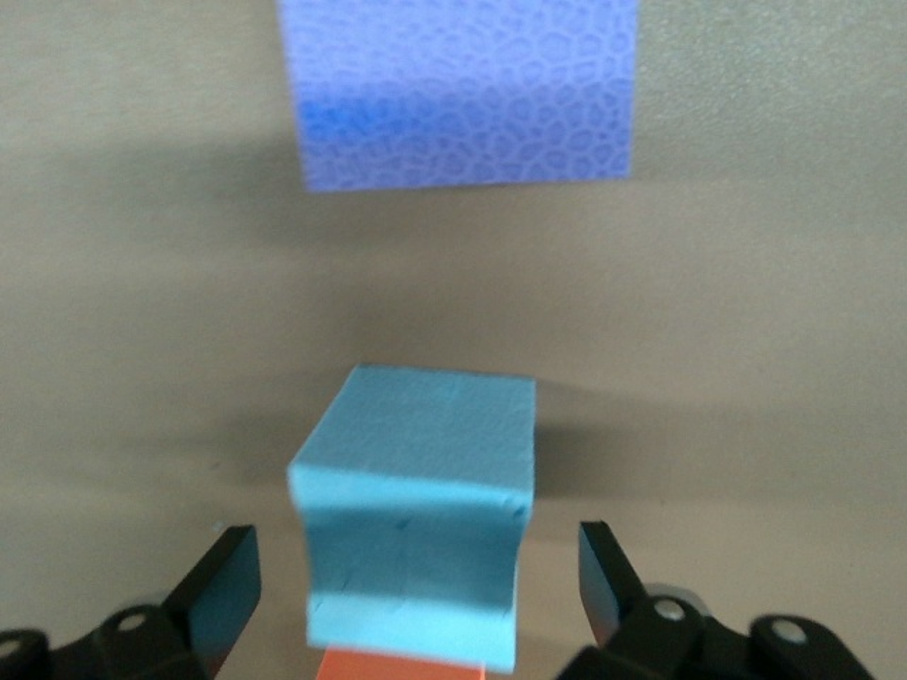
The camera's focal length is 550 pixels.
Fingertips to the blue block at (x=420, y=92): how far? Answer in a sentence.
From the end effector fingertips to the blue block at (x=420, y=92) it is 128 mm.
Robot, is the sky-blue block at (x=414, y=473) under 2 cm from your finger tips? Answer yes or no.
No.
